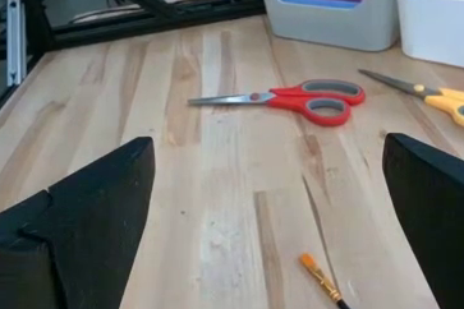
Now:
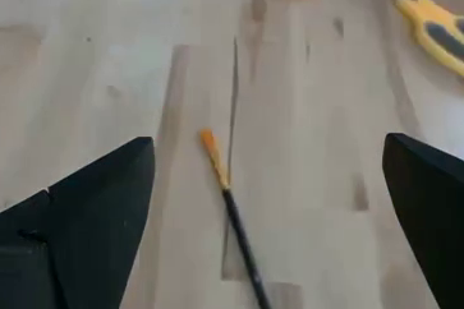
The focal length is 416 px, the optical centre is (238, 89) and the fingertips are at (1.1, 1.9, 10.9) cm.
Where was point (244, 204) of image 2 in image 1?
out of view
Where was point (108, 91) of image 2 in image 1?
[211, 246]
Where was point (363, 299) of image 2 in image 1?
out of view
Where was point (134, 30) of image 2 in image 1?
[217, 192]
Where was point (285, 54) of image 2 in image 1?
[348, 172]
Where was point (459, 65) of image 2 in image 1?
out of view
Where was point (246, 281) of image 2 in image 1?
out of view
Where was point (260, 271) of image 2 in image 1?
out of view
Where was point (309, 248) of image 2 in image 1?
out of view
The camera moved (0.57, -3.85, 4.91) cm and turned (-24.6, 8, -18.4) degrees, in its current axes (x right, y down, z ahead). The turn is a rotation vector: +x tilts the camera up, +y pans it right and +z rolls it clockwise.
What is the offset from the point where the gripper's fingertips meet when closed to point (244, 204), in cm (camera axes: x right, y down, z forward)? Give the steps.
Match in image 1: out of view, so can't triangulate
Depth by eye ≈ 24.2 cm
Right of the camera = (x − centre x) × depth ÷ focal length = (244 − 238) × 24.2 ÷ 416 = 0.3 cm
Down from the camera = (y − centre y) × depth ÷ focal length = (204 − 89) × 24.2 ÷ 416 = 6.7 cm
Offset = (right, down, depth) − fingertips = (0.3, 6.7, 24.2) − (1.1, 1.9, 10.9) = (-0.8, 4.8, 13.3) cm
Between the fingers? no
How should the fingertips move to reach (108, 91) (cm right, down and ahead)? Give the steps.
Match in image 1: (211, 246)
Lens distortion: small
Corrected for the turn = (211, 246) rotated by (24.6, -8, 18.4) degrees = (136, 40)
Shift in y = 40 − 91 = -51 px
Pixels from centre = 40 − 89 = -49 px
Depth = (focal length × move down − pixels from centre × move ahead) ÷ shift = (416 × (-3.85) − (-49) × 4.91) ÷ (-51) = (-1601.6 − (-240.59)) ÷ (-51) = -1361.01 ÷ (-51) = 26.7 cm
Right of the camera = (x − centre x) × depth ÷ focal length = (108 − 238) × 26.7 ÷ 416 = -8.3 cm
Down from the camera = (y − centre y) × depth ÷ focal length = (91 − 89) × 26.7 ÷ 416 = 0.1 cm
Offset = (right, down, depth) − fingertips = (-8.3, 0.1, 26.7) − (1.1, 1.9, 10.9) = (-9.4, -1.8, 15.8) cm
Between the fingers? no
